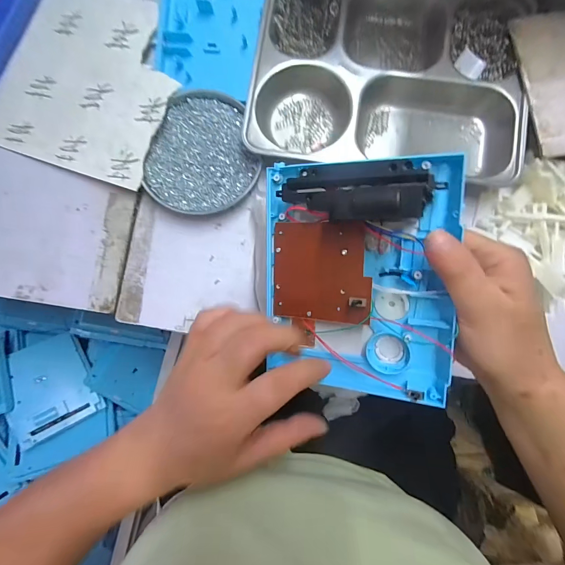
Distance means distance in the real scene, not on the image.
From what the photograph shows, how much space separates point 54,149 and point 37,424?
44.0cm

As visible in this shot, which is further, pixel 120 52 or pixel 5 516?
pixel 120 52

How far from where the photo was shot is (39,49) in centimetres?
37.7

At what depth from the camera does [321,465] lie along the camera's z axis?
12.49 inches

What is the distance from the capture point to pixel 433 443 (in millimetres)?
402

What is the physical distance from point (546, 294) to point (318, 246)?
0.264m

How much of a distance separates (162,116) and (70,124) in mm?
111

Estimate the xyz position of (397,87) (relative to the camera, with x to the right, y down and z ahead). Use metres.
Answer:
(0.127, -0.214, 0.355)

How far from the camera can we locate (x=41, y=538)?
0.803 feet

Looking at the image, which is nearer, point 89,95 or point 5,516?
point 5,516

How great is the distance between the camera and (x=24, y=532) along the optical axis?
0.250 meters

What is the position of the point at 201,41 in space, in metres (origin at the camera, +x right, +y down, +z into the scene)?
(-0.092, -0.275, 0.368)

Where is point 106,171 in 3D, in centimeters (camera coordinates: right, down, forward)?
(-18.9, -11.9, 35.0)

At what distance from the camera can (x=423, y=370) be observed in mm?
229

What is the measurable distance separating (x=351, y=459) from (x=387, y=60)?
455mm

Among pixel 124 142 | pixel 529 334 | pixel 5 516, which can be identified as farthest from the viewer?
pixel 124 142

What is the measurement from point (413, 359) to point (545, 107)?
29.8cm

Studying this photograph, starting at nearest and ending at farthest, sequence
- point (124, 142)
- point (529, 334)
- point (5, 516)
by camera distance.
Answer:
point (529, 334), point (5, 516), point (124, 142)

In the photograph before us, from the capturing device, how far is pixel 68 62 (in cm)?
37.6

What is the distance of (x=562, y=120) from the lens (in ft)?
1.043

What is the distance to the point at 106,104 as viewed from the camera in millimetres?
360

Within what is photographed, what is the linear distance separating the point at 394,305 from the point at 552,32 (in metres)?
0.345

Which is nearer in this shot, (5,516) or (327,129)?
(5,516)
